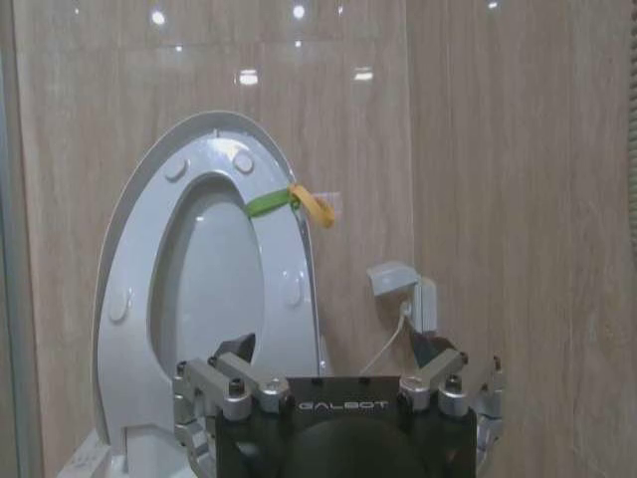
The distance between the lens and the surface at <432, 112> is 30.1 inches.
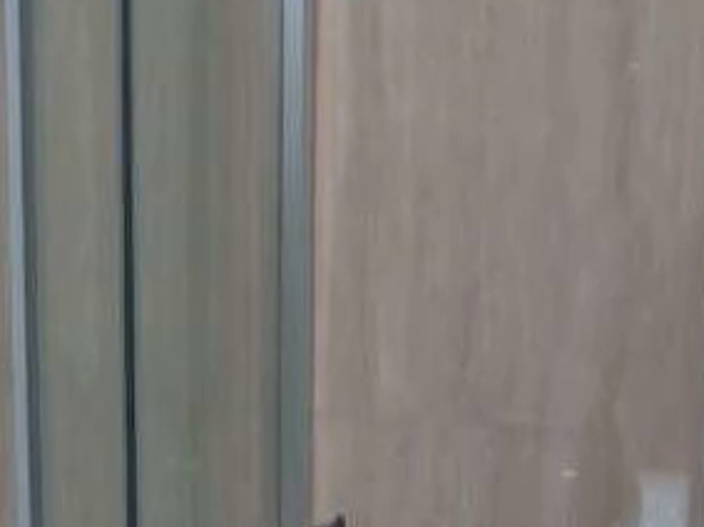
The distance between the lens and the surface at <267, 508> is 37.9 inches.
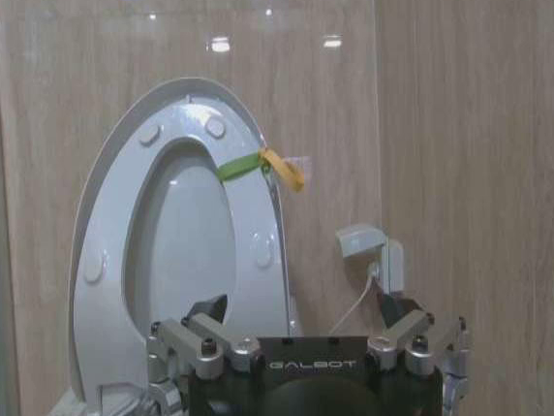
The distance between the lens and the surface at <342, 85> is 35.8 inches.
